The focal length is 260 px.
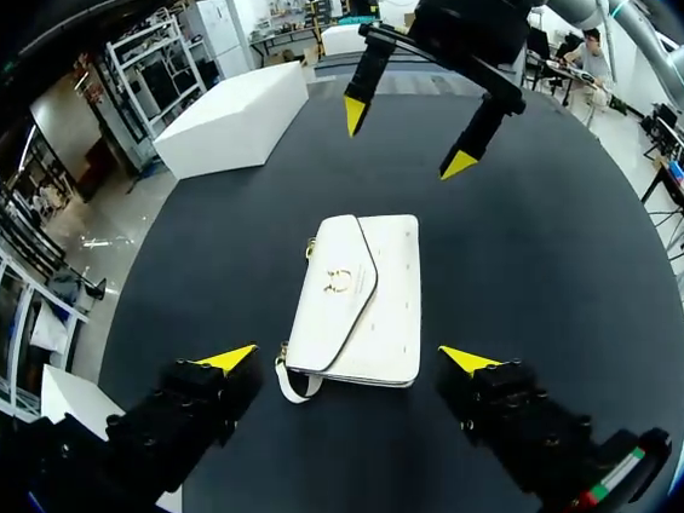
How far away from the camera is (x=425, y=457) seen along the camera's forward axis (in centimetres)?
20.8

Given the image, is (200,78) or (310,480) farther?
(200,78)

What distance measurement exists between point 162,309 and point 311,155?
0.433 m

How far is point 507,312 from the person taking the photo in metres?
0.281

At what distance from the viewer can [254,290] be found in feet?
1.187

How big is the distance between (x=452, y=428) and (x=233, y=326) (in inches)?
12.47

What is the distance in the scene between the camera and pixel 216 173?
567 mm

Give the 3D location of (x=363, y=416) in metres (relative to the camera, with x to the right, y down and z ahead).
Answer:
(0.024, 0.181, 0.248)

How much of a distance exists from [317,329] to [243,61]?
16.402ft

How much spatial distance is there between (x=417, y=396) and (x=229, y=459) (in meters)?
0.254

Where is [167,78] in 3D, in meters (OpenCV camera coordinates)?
(-2.361, -2.427, 2.204)

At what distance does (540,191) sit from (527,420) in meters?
0.507

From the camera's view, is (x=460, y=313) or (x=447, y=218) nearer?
(x=460, y=313)

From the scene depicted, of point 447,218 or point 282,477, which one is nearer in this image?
point 282,477

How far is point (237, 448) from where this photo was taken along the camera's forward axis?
9.35 inches

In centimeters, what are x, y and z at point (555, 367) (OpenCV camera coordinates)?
(27.8, 14.3, 22.4)

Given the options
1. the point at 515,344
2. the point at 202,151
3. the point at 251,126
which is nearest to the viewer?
the point at 515,344

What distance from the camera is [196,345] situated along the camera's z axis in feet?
1.067

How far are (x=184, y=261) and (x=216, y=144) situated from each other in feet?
0.892

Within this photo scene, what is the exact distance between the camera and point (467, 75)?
0.145 meters

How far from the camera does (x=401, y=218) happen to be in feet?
1.056

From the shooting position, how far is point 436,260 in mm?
341

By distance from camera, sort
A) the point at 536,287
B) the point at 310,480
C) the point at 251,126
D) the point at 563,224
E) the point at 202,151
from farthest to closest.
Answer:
the point at 202,151, the point at 251,126, the point at 563,224, the point at 536,287, the point at 310,480
